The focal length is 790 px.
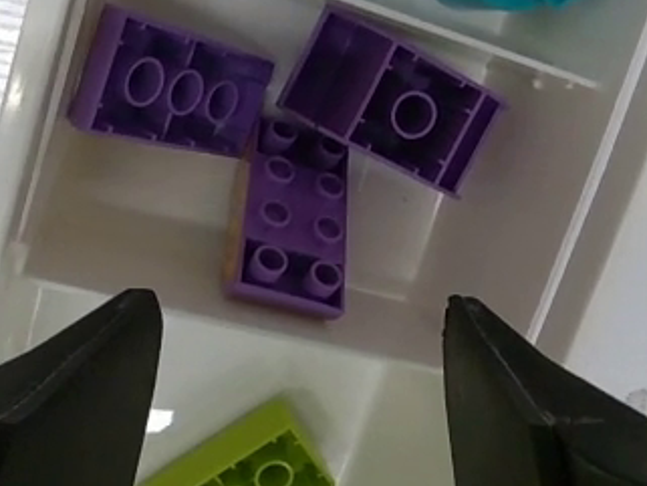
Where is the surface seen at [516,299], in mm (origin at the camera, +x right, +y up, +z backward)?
(54, -16, -221)

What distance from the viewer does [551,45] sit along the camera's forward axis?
23.1 cm

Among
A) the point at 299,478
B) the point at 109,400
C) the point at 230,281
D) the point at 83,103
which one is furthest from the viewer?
the point at 299,478

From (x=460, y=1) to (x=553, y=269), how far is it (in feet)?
0.282

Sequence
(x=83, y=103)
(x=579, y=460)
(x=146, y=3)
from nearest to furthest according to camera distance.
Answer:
(x=579, y=460), (x=83, y=103), (x=146, y=3)

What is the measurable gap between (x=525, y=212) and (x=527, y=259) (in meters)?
0.015

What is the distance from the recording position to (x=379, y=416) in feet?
0.946

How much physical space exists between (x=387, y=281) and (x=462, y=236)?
3.3 centimetres

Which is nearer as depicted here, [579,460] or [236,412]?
[579,460]

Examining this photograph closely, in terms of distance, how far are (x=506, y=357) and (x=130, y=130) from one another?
0.429 ft

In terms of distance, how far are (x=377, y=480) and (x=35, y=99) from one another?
18.6 cm

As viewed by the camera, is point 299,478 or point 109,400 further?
point 299,478

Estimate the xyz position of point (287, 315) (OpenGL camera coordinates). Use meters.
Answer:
(-0.010, -0.020, -0.218)

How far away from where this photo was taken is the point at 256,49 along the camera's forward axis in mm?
245

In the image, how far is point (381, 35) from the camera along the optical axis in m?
0.209

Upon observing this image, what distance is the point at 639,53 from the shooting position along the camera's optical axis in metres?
0.193

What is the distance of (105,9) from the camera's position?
190mm

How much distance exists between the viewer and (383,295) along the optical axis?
0.913 feet

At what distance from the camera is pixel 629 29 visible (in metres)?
0.198

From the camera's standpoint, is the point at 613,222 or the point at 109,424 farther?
the point at 613,222

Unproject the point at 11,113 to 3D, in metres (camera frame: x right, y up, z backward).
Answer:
(-0.060, 0.025, -0.152)

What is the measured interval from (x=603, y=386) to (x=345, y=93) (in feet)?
0.581

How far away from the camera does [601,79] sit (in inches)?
8.04
